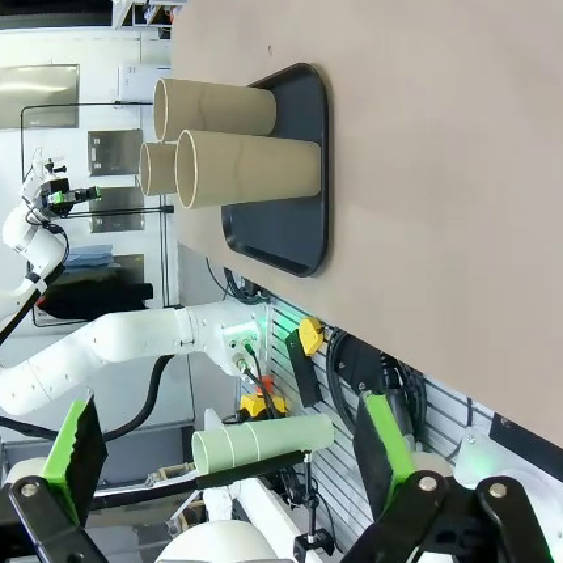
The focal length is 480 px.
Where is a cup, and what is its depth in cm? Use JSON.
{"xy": [185, 104], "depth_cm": 57.0}
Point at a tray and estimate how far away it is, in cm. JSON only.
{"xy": [284, 232], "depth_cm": 64.1}
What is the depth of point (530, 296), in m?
0.288
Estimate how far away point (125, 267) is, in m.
4.397
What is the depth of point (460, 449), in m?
0.522
